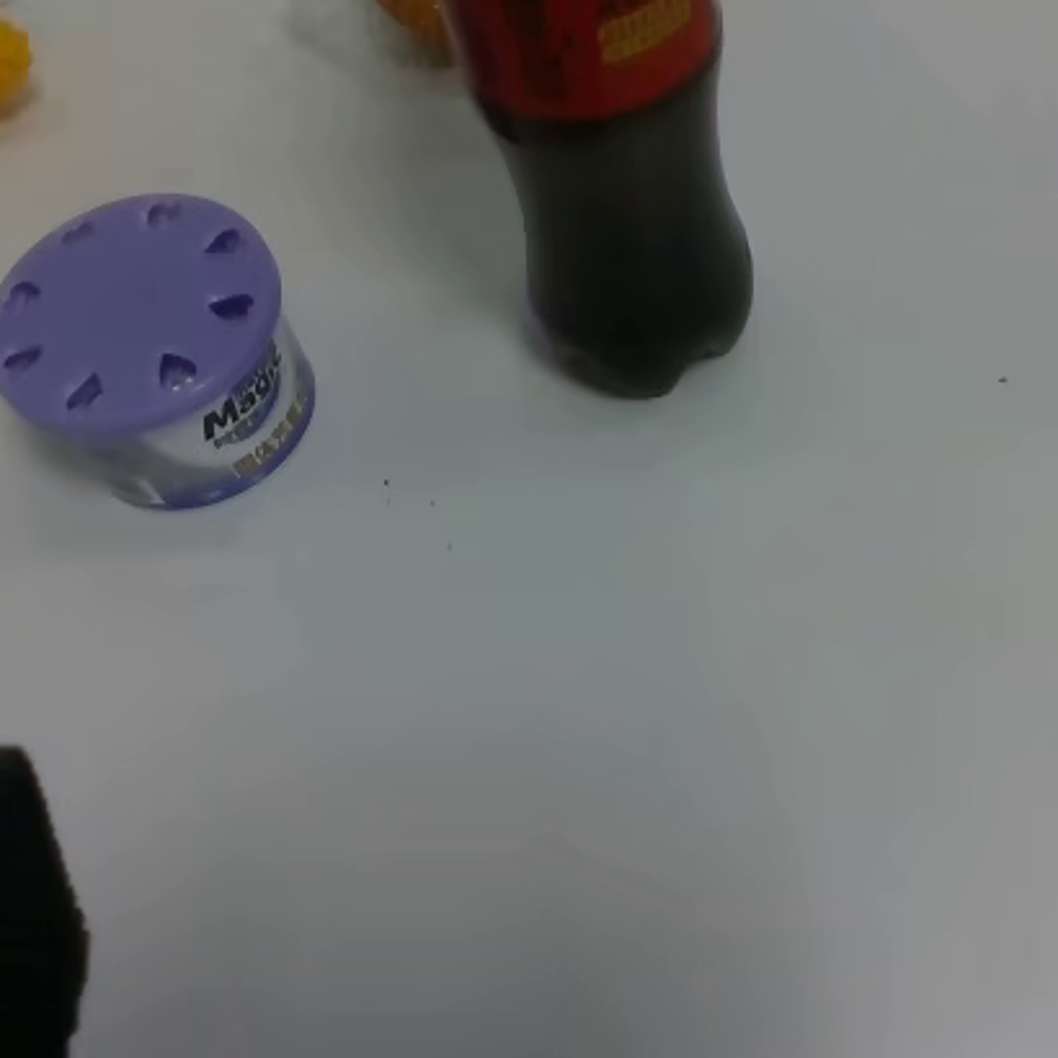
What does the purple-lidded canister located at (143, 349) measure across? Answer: Roughly 7.2 centimetres
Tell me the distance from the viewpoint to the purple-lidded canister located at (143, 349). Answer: Roughly 41.4 centimetres
